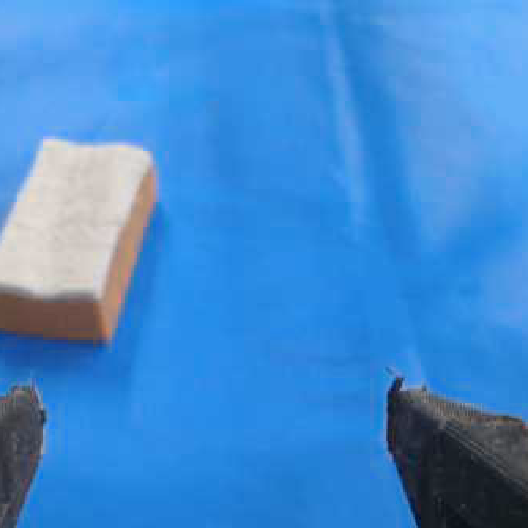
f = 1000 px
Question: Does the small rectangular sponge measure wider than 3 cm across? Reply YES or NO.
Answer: YES

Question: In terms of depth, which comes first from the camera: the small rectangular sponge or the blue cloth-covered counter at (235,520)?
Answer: The blue cloth-covered counter

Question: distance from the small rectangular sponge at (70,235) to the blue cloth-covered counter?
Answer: 15.6 cm

